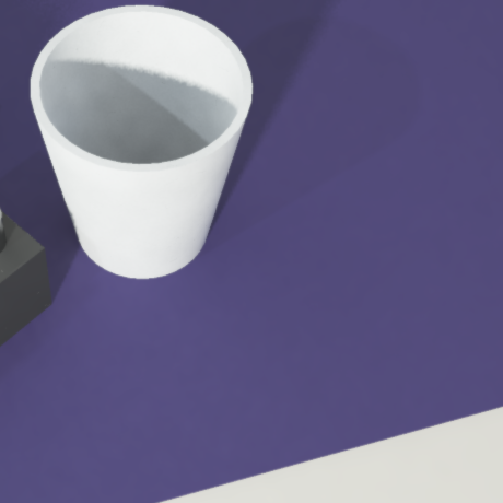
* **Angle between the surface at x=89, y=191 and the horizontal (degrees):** 82 deg
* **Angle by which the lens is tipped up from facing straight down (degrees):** 34 deg
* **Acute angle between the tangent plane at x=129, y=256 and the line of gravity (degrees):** 8 deg
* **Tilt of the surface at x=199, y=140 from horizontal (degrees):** 82 deg
